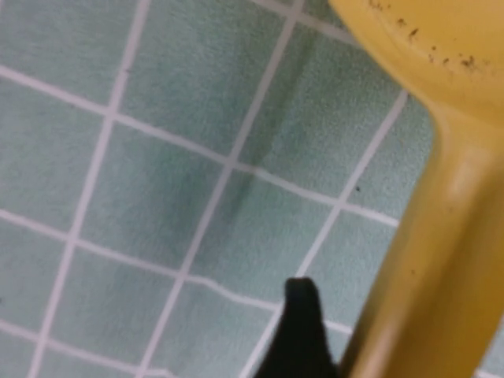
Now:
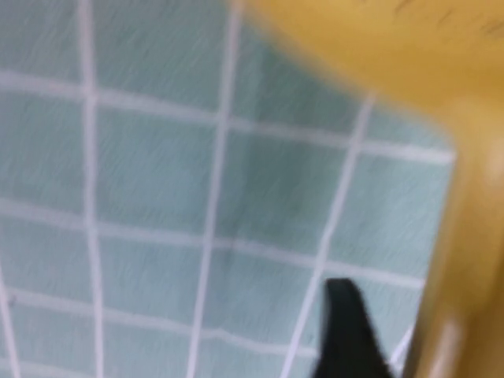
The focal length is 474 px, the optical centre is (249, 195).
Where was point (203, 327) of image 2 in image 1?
[216, 206]
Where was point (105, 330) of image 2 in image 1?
[89, 200]
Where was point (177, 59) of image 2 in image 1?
out of view
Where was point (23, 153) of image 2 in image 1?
out of view
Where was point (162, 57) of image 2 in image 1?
out of view
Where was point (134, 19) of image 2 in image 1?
out of view
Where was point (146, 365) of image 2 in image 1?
[128, 258]
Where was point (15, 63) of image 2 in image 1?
out of view
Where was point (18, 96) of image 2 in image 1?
out of view
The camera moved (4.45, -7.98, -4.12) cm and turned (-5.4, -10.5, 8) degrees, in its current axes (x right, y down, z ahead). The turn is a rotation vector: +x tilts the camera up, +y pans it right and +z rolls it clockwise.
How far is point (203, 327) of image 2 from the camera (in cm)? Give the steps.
In image 1: (216, 206)
Lens distortion: small
Corrected for the turn = (216, 206) rotated by (5.4, 10.5, -8) degrees = (302, 160)
Shift in y = 160 - 327 = -167 px
Pixels from centre = 160 - 195 = -35 px
Depth = (focal length · move down - pixels from centre · move ahead) / shift = (474 · (-7.98) - (-35) · (-4.12)) / (-167) = (-3782.52 - 144.2) / (-167) = -3926.72 / (-167) = 23.5 cm
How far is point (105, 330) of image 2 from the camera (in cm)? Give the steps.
In image 1: (89, 200)
Lens distortion: small
Corrected for the turn = (89, 200) rotated by (5.4, 10.5, -8) degrees = (180, 171)
Shift in y = 171 - 330 = -159 px
Pixels from centre = 171 - 195 = -24 px
Depth = (focal length · move down - pixels from centre · move ahead) / shift = (474 · (-7.98) - (-24) · (-4.12)) / (-159) = (-3782.52 - 98.88) / (-159) = -3881.4 / (-159) = 24.4 cm
